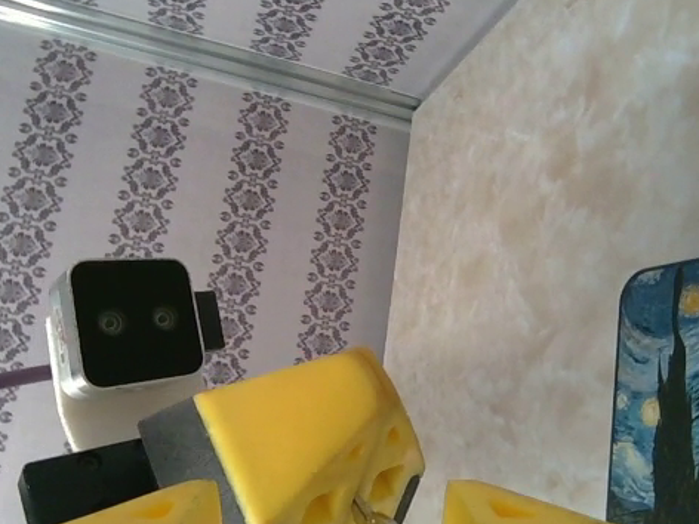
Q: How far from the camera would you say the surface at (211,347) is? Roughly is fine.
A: 0.20 metres.
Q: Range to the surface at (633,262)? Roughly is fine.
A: 0.37 metres.
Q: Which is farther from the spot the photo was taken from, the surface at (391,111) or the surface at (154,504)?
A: The surface at (391,111).
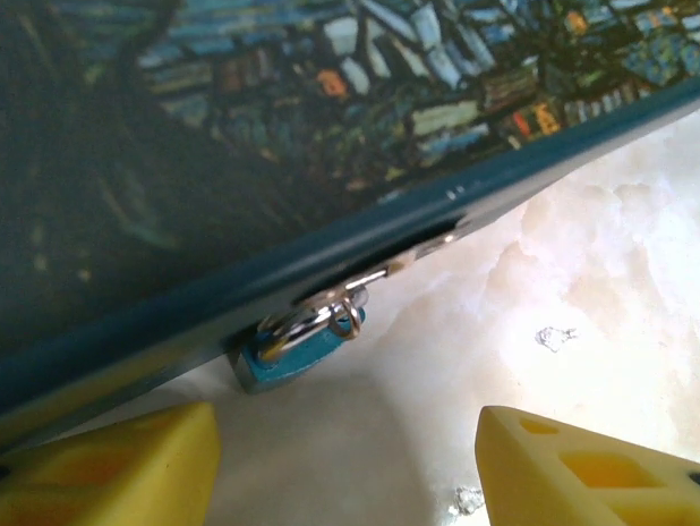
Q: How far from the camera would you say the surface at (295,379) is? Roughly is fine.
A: 0.10 metres.
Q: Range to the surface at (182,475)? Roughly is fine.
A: 0.08 metres.
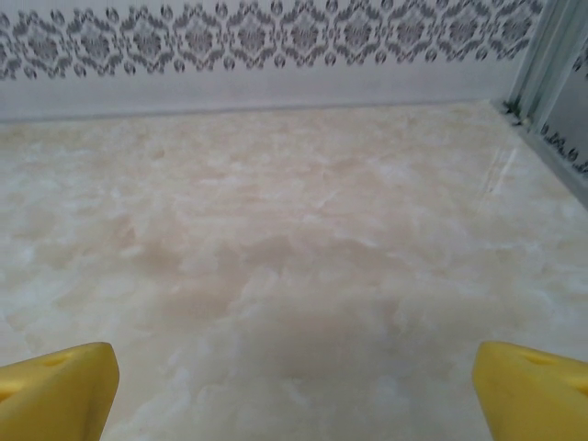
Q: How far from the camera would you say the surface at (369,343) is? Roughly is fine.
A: 0.21 metres.
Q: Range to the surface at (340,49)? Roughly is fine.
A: 0.42 metres.
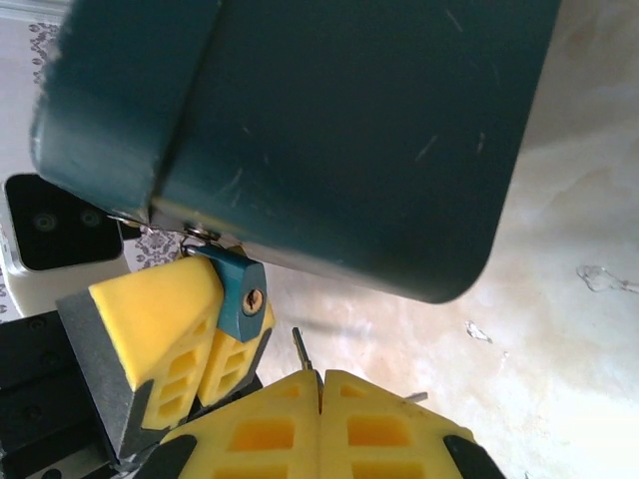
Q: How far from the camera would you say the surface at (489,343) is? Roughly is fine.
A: 0.15 metres.
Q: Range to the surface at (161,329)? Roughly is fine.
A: 0.11 metres.
